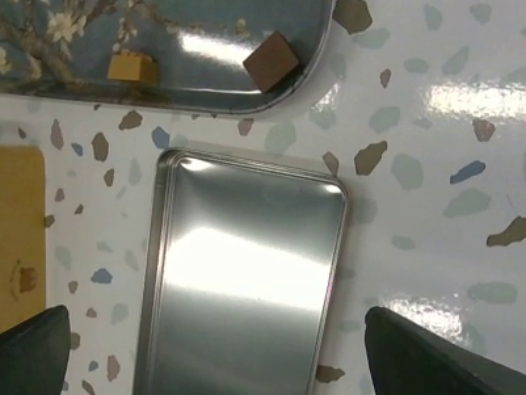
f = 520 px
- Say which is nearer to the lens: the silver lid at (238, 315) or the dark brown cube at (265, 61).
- the dark brown cube
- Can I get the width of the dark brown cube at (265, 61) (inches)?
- 0.9 inches
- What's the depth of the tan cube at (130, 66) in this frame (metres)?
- 0.292 metres
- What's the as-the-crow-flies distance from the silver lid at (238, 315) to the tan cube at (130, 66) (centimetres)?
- 15.7 centimetres
